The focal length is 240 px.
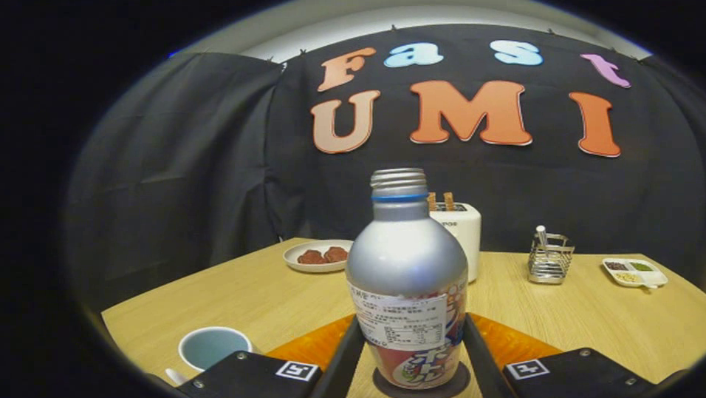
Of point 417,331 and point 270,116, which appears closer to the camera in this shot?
point 417,331

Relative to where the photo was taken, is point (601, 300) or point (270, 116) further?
point (270, 116)

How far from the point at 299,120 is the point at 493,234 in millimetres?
923

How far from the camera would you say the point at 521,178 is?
609 mm

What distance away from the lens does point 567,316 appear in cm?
19.6

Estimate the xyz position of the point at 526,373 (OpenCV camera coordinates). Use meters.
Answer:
(0.056, 0.068, 0.045)

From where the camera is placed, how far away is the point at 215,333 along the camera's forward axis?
15.9 centimetres

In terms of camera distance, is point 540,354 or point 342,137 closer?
point 540,354

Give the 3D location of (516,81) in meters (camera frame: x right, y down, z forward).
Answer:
(0.488, -0.481, 0.571)

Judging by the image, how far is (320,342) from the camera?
10.1 cm

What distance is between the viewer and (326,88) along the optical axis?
0.942 m

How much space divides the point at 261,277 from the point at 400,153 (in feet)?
1.990

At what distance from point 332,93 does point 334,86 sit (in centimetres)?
4.2

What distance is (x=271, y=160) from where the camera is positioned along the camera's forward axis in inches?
41.18

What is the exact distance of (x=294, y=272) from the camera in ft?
1.728

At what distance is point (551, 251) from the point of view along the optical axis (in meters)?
0.310

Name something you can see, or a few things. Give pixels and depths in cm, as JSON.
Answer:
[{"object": "bottle", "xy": [408, 283], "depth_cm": 9.4}, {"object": "table", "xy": [592, 321], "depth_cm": 16.0}]

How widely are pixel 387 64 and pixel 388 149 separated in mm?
406
